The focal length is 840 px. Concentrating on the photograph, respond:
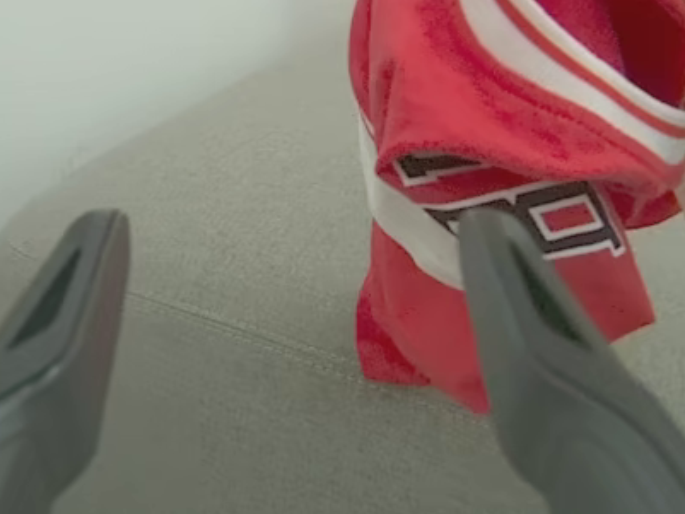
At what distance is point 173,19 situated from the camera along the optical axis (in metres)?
1.10

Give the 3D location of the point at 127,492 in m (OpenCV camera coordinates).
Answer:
(-0.139, 0.151, 0.545)

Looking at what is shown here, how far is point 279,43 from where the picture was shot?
135.7cm

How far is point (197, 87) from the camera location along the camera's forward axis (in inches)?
46.79

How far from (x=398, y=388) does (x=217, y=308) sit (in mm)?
123

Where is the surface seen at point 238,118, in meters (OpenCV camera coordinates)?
(-0.090, -0.120, 0.708)

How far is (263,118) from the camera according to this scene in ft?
2.31

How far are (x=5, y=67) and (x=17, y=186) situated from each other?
0.14 metres

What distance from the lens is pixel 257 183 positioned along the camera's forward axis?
0.59m

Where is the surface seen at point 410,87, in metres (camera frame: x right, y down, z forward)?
(0.018, -0.046, 0.224)

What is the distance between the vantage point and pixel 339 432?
0.47 metres

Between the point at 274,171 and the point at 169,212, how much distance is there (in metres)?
0.08

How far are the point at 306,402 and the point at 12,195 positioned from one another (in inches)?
23.42

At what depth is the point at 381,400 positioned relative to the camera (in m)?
0.46

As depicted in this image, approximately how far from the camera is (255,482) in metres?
0.49

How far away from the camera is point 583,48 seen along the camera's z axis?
0.731 feet
